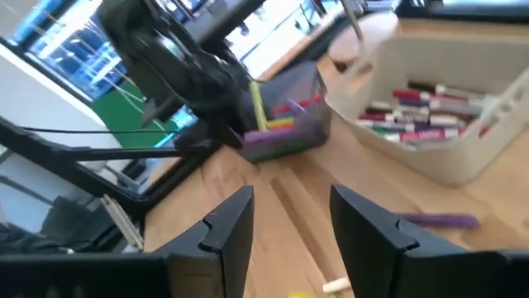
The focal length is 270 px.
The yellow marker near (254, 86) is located 434 millimetres from the end effector's fingertips.
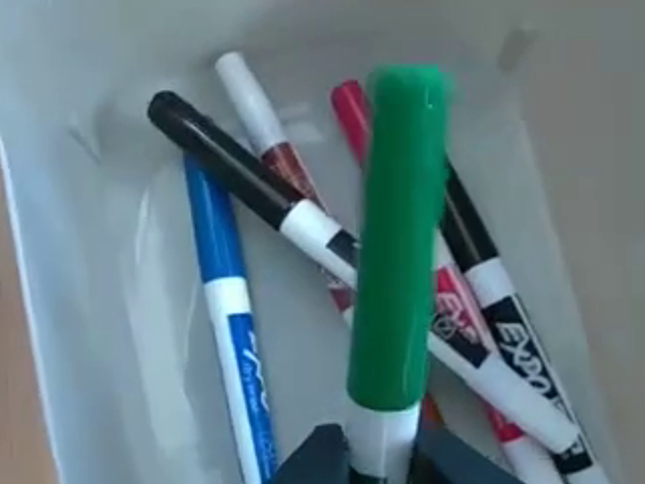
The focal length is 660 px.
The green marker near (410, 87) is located 57 millimetres from the end effector's fingertips.
